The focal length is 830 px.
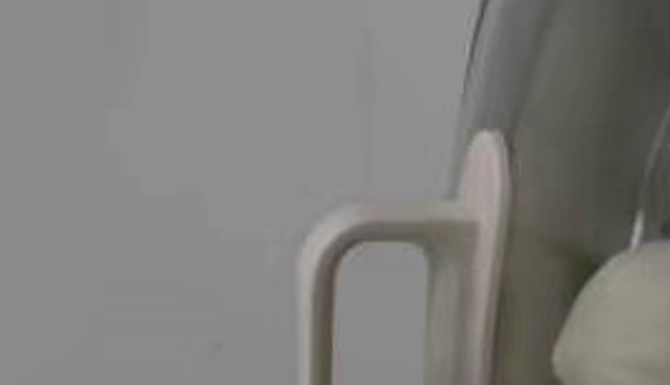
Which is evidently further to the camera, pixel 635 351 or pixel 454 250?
pixel 635 351

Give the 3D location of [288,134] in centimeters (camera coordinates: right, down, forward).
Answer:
(-2.9, -3.3, 49.2)

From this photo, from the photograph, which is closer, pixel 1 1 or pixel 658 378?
pixel 658 378

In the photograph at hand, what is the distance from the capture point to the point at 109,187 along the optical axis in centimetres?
48.3

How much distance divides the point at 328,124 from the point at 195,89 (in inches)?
3.18

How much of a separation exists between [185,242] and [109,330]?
72mm

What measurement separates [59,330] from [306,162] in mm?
181

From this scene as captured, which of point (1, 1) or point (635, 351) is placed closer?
point (635, 351)

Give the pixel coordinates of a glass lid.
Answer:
(590, 114)

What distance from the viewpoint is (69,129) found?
0.477 metres

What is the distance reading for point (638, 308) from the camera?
265mm

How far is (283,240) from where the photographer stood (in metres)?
0.498

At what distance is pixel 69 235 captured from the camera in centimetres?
48.3

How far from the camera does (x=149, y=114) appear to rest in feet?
1.581

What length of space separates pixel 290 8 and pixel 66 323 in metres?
0.229

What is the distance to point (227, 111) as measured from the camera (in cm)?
48.7

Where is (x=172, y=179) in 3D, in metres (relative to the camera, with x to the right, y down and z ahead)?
(-0.097, -0.007, 0.487)

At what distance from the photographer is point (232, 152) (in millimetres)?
489
